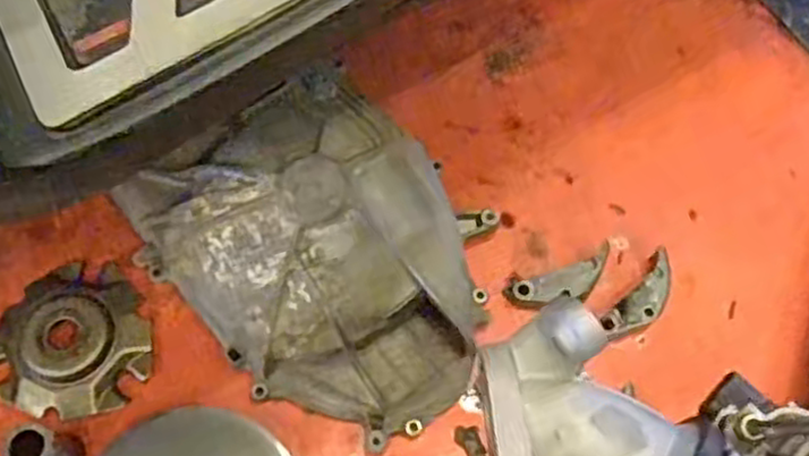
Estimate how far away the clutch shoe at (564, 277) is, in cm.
62.5
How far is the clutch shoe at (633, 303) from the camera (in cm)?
62.1
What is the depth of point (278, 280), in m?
0.547
